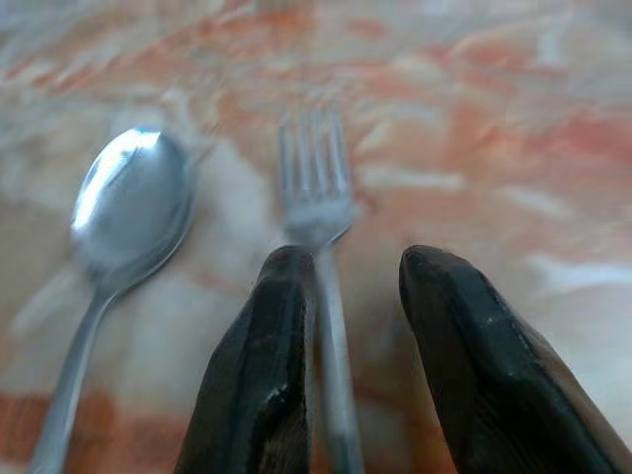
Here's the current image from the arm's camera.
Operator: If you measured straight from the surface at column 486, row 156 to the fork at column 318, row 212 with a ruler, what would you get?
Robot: 0.065 m
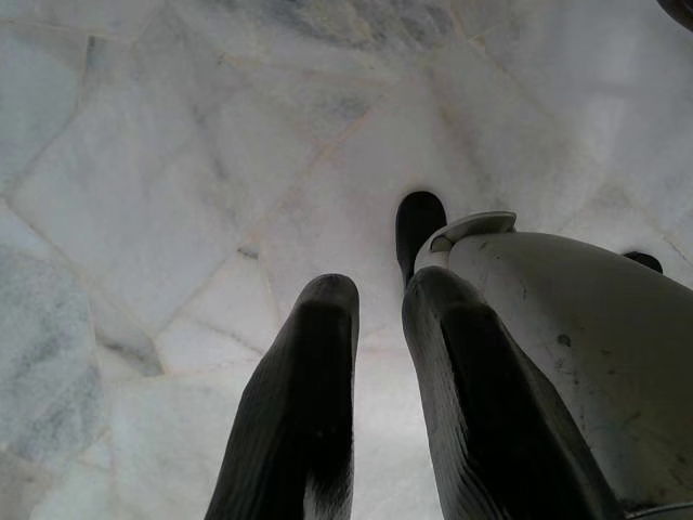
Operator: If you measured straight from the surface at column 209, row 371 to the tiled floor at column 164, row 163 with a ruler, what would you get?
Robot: 0.320 m
